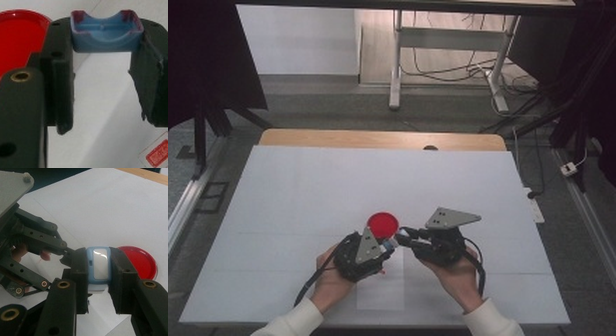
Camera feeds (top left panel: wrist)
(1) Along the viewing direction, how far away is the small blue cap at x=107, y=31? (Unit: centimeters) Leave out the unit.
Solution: 10.4
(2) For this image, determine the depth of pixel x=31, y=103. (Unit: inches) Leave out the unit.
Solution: 2.6
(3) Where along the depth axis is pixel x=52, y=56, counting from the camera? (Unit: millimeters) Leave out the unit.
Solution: 84
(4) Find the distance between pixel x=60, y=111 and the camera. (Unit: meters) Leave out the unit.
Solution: 0.086
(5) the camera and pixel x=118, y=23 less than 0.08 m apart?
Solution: no
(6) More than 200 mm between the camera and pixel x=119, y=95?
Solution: no
